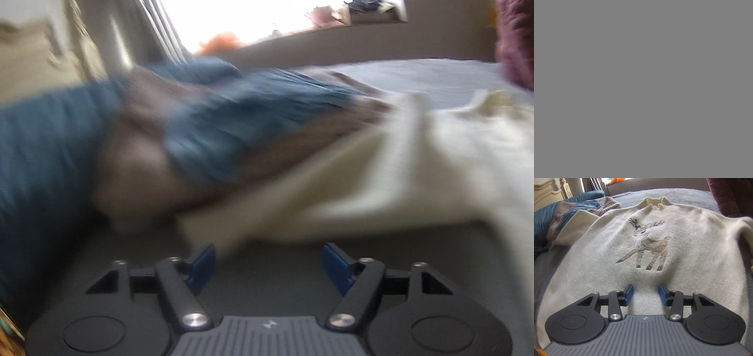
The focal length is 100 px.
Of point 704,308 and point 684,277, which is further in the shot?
point 684,277

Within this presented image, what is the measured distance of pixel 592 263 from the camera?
0.672 ft

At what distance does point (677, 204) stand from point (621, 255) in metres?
0.276

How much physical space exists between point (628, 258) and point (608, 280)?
5.6 centimetres

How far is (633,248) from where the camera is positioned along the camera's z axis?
20.8 cm

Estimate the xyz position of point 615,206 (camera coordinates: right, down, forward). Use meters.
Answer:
(-0.164, -0.328, 0.468)

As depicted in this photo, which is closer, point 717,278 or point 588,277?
point 717,278

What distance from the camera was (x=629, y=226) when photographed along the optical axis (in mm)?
260

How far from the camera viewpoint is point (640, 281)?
0.517ft

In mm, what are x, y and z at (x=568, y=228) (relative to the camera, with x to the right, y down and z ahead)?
(-315, -155, 303)

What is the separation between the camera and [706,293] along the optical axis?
0.131 m

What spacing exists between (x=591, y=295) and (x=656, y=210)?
0.325m

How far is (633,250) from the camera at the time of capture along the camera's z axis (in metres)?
0.204

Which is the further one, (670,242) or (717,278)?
(670,242)

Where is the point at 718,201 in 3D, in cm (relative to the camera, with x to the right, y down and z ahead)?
(31.7, -28.5, 29.3)

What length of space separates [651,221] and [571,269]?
9.94 inches

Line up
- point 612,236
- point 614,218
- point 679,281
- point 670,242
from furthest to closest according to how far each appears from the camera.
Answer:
1. point 614,218
2. point 612,236
3. point 670,242
4. point 679,281

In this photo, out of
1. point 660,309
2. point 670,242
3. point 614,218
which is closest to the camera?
point 660,309

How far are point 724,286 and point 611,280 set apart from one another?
19.3 cm

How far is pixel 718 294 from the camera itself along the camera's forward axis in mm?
124

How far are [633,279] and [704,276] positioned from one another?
0.384ft

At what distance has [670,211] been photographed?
278mm

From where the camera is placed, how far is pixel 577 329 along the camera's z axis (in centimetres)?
4.1
